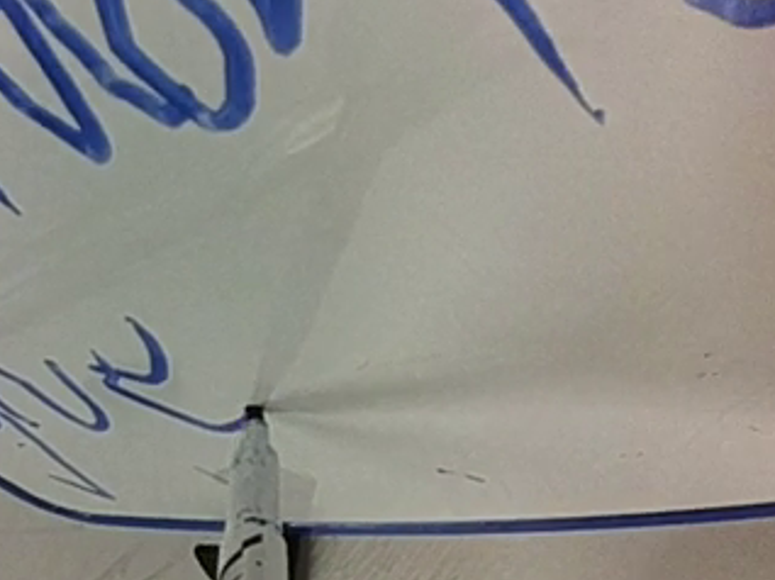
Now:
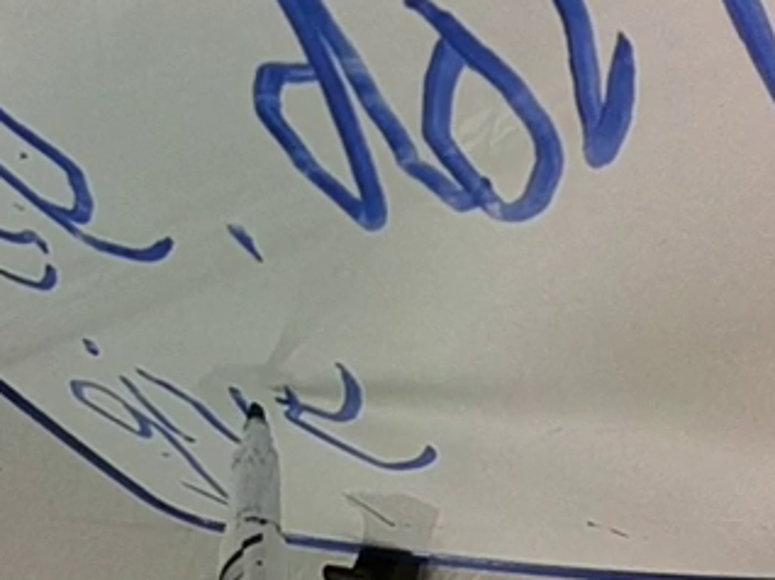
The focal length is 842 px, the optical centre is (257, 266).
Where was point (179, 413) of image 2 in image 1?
[15, 396]
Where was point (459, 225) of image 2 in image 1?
[178, 143]
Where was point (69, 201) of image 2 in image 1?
out of view
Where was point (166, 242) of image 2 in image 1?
out of view
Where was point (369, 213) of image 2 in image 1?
[93, 144]
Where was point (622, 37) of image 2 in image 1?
out of view
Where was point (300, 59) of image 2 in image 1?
out of view
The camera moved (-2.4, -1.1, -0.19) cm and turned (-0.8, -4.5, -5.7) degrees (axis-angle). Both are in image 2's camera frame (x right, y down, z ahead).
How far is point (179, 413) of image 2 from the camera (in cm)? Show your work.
Same point in image 1: (15, 396)
Lens distortion: too large to triangulate
Depth by eye ~ 18.1 cm
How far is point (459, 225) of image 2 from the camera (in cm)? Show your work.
Same point in image 1: (178, 143)
Lens distortion: small
With the camera's turn undone = (178, 143) rotated by (0.8, 4.5, 5.7) degrees = (257, 128)
Parallax in x = 257 - 459 = -202 px
Pixels from centre = 257 - 257 = 0 px
Depth = (focal length * move right - pixels from centre * move ahead) / parallax = (842 * (-2.4) - 0 * (-0.19)) / (-202) = (-2020.8 - 0) / (-202) = -2020.8 / (-202) = 10.0 cm
